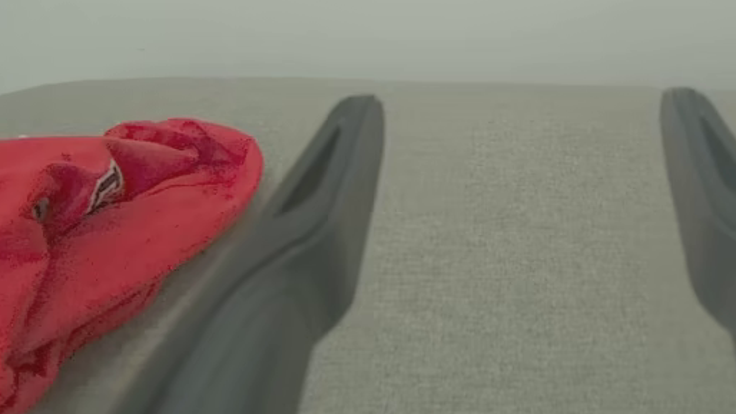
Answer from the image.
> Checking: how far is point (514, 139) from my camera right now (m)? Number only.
0.418
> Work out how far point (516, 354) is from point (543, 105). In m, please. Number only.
0.217
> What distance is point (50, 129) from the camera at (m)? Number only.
0.483
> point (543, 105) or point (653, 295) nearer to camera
point (653, 295)
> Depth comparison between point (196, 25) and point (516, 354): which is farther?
point (196, 25)
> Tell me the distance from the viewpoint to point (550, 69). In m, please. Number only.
0.663
